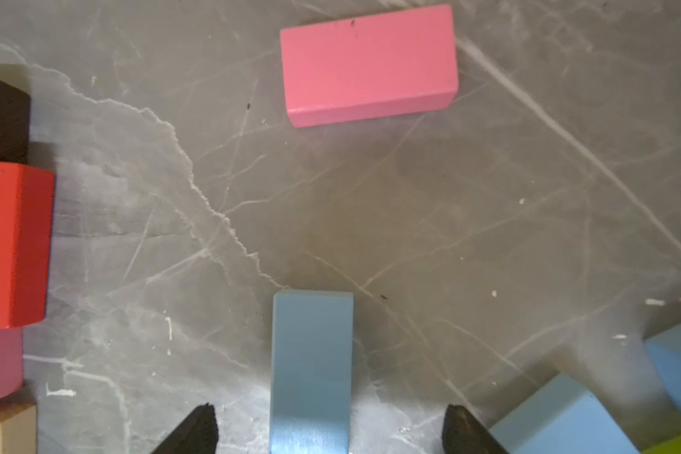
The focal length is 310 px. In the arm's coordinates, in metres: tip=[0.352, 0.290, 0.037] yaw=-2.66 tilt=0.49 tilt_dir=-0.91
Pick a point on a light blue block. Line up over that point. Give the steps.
Light blue block: pixel (312, 320)
Spot straight below the gripper: (327, 407)
Error right in the image ≈ -0.006 m
Error up in the image ≈ 0.028 m
Image right, in the arm's axes = (cos(yaw), sin(yaw)) = (cos(-2.66), sin(-2.66)) = (-0.886, -0.463)
Image up, in the arm's axes = (-sin(yaw), cos(yaw)) = (0.463, -0.886)
Move = error right × image right + error up × image up = -0.006 × (-0.886, -0.463) + 0.028 × (0.463, -0.886) = (0.018, -0.022) m
New position = tip + move = (0.352, 0.290) + (0.018, -0.022) = (0.370, 0.268) m
Distance to move = √(0.018² + (-0.022)²) = 0.028 m
Lined up already (within 0.02 m)? 0.028 ≥ 0.02, so no
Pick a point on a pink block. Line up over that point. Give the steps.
Pink block: pixel (370, 66)
Spot straight below the gripper: (327, 407)
Error right in the image ≈ 0.014 m
Error up in the image ≈ 0.110 m
Image right, in the arm's axes = (cos(yaw), sin(yaw)) = (cos(-2.66), sin(-2.66)) = (-0.886, -0.463)
Image up, in the arm's axes = (-sin(yaw), cos(yaw)) = (0.463, -0.886)
Move = error right × image right + error up × image up = 0.014 × (-0.886, -0.463) + 0.110 × (0.463, -0.886) = (0.039, -0.104) m
New position = tip + move = (0.352, 0.290) + (0.039, -0.104) = (0.391, 0.186) m
Distance to move = √(0.039² + (-0.104)²) = 0.111 m
Lined up already (within 0.02 m)? 0.111 ≥ 0.02, so no
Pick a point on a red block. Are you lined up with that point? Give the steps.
Red block: pixel (1, 196)
Spot straight below the gripper: (327, 407)
Error right in the image ≈ -0.126 m
Error up in the image ≈ 0.068 m
Image right, in the arm's axes = (cos(yaw), sin(yaw)) = (cos(-2.66), sin(-2.66)) = (-0.886, -0.463)
Image up, in the arm's axes = (-sin(yaw), cos(yaw)) = (0.463, -0.886)
Move = error right × image right + error up × image up = -0.126 × (-0.886, -0.463) + 0.068 × (0.463, -0.886) = (0.143, -0.002) m
New position = tip + move = (0.352, 0.290) + (0.143, -0.002) = (0.495, 0.288) m
Distance to move = √(0.143² + (-0.002)²) = 0.143 m
Lined up (within 0.02 m)? 0.143 ≥ 0.02, so no
